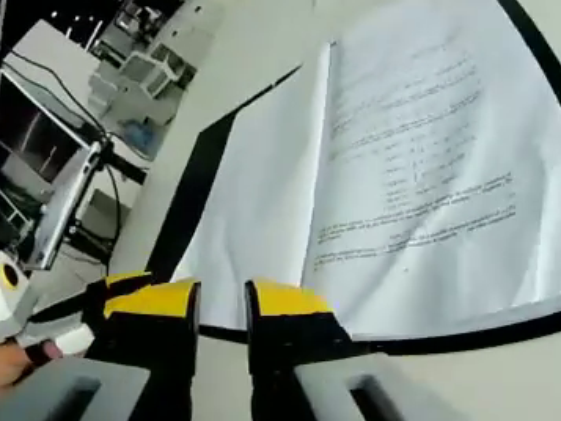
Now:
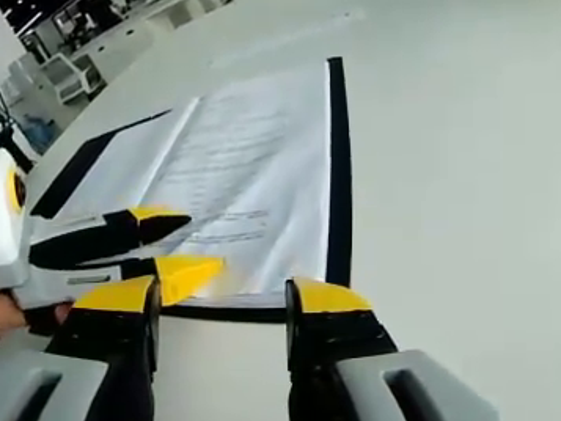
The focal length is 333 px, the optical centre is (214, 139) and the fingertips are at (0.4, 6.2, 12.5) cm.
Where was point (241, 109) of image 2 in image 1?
[396, 43]
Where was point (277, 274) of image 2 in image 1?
[558, 269]
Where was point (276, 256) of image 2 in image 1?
[548, 243]
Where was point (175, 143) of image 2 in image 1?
[328, 108]
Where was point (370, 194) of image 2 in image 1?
out of view
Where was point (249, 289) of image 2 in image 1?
[527, 298]
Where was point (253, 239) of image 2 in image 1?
[503, 221]
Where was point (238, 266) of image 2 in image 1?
[495, 266]
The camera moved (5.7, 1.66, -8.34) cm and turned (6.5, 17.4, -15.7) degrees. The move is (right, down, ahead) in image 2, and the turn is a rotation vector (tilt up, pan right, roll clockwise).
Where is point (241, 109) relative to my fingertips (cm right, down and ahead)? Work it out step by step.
Match in image 1: (396, 43)
Lens distortion: too large to triangulate
Estimated depth ~ 37.4 cm
Right of the camera = (x - centre x) * depth / focal length = (241 - 214) * 37.4 / 333 = 3.0 cm
Down from the camera = (y - centre y) * depth / focal length = (109 - 139) * 37.4 / 333 = -3.4 cm
Offset = (right, down, depth) - fingertips = (3.0, -3.4, 37.4) - (0.4, 6.2, 12.5) = (2.6, -9.6, 24.9) cm
Between the fingers? no
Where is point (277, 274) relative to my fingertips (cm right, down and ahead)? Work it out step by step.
Match in image 1: (558, 269)
Lens distortion: too large to triangulate
Estimated depth ~ 18.1 cm
Right of the camera ~ 3.7 cm
Down from the camera ~ 7.9 cm
Offset = (right, down, depth) - fingertips = (3.7, 7.9, 18.1) - (0.4, 6.2, 12.5) = (3.3, 1.7, 5.6) cm
Between the fingers? no
